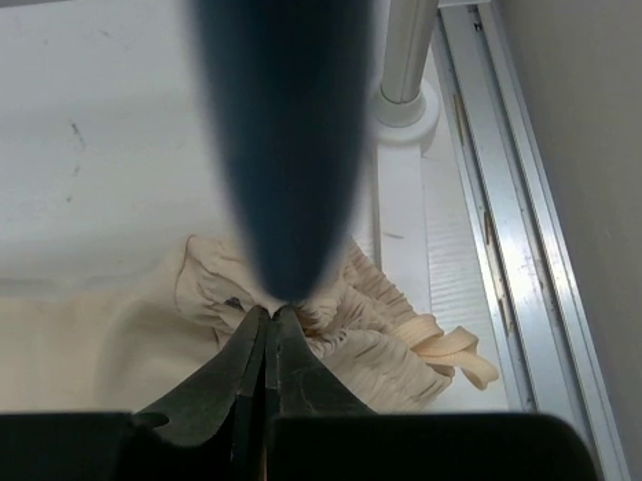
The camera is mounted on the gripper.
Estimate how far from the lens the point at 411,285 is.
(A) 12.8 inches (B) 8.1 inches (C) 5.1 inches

(A) 12.8 inches

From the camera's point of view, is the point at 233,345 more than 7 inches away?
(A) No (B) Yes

(A) No

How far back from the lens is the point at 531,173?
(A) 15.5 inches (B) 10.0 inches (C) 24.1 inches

(A) 15.5 inches

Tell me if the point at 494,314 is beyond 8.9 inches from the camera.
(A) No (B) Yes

(B) Yes

